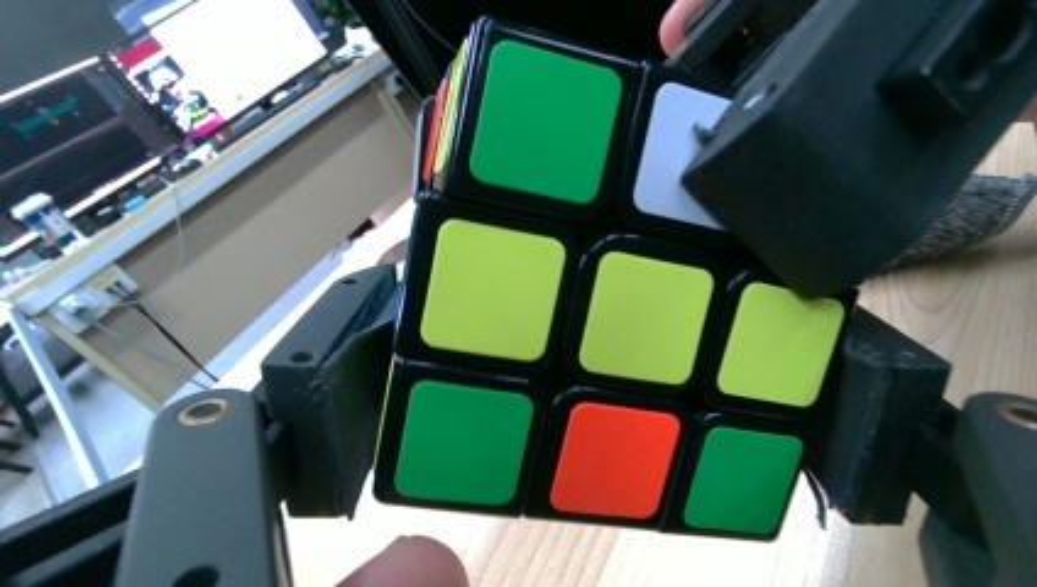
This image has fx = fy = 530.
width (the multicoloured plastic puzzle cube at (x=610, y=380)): 6.1 cm
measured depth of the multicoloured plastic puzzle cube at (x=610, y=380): 7.4 cm
